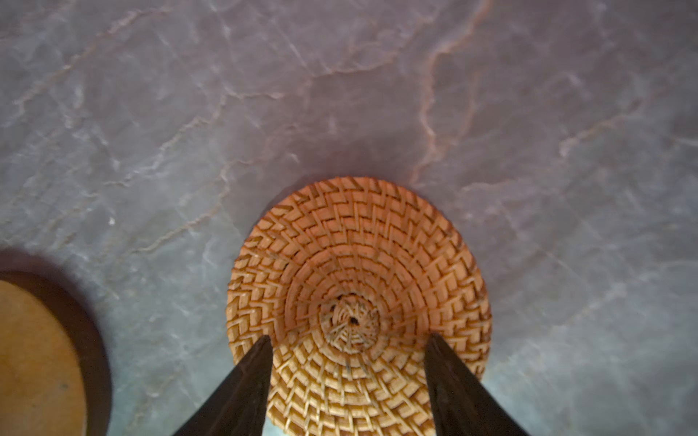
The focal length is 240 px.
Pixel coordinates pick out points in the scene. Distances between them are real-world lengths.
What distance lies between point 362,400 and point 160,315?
9.7cm

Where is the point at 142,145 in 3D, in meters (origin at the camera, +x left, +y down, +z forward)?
(0.094, -0.029, 0.114)

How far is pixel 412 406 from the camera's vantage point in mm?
95

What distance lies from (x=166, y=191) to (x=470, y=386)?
0.450 feet

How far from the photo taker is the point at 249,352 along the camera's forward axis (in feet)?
0.273

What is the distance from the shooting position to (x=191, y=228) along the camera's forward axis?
0.112 m

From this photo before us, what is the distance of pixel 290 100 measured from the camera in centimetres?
10.7

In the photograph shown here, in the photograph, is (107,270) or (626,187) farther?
(107,270)

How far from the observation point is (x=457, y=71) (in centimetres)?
10.1

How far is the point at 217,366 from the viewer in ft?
0.363

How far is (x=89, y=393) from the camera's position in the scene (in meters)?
0.107

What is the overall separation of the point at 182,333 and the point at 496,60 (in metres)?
0.175

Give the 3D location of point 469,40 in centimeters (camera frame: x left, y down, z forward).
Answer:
(-5.1, -6.6, 10.0)

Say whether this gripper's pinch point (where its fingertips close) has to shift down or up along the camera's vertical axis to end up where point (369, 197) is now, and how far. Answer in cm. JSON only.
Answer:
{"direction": "up", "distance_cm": 5.7}

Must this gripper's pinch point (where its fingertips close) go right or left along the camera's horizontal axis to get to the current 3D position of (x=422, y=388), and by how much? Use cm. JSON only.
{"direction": "right", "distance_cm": 3.0}

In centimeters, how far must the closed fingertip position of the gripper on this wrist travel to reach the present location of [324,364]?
1.3

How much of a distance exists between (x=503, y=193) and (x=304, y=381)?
108 millimetres

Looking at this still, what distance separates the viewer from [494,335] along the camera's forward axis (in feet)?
0.325

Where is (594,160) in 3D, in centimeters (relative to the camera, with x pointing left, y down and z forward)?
(-9.8, -1.9, 9.6)

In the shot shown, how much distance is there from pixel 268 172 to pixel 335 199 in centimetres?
3.3

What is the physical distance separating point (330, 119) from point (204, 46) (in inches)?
2.62

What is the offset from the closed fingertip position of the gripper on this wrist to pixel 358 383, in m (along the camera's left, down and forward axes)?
(-0.005, 0.013, 0.003)

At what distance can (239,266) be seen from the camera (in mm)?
105

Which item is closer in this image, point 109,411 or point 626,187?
point 626,187
